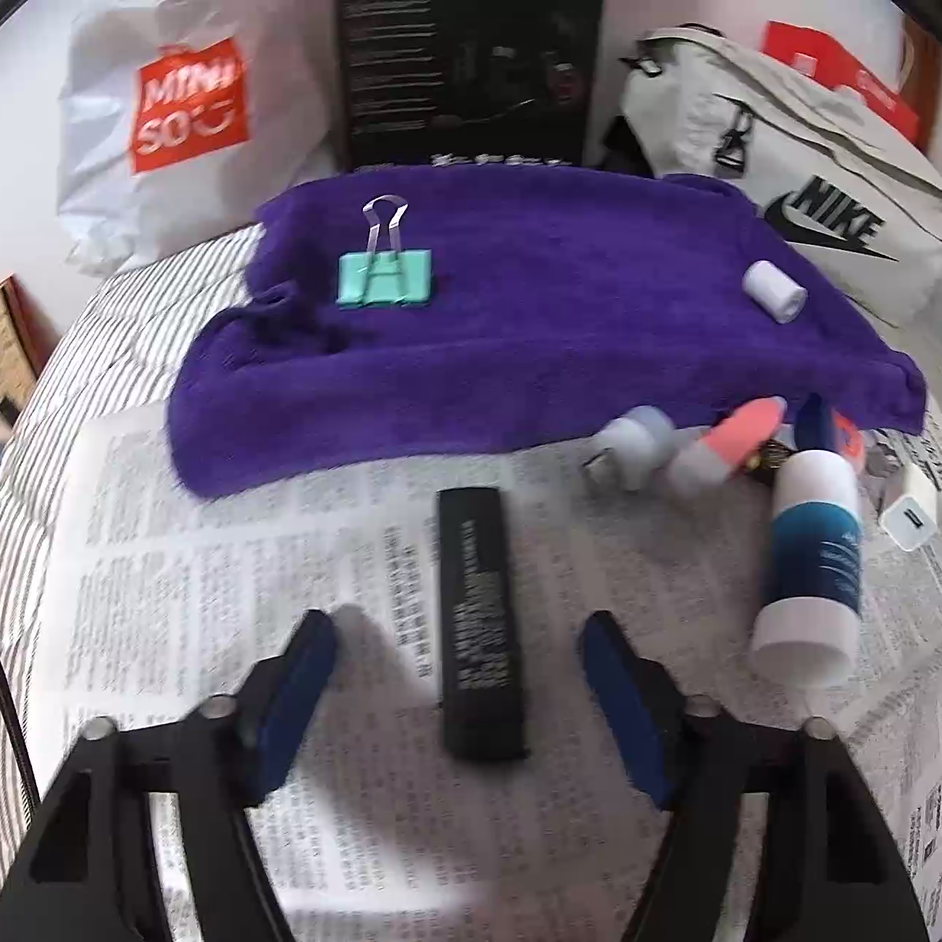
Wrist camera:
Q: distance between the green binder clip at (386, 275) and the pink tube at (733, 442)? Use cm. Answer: 16.0 centimeters
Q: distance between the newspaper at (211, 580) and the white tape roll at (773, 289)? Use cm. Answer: 30.9 centimeters
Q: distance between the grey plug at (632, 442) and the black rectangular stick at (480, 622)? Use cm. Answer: 7.2 centimeters
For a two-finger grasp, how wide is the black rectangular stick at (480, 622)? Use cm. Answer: 2.1 centimeters
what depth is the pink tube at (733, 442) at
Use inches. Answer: 4.9 inches
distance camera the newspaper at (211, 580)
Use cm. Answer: 12.6 centimeters
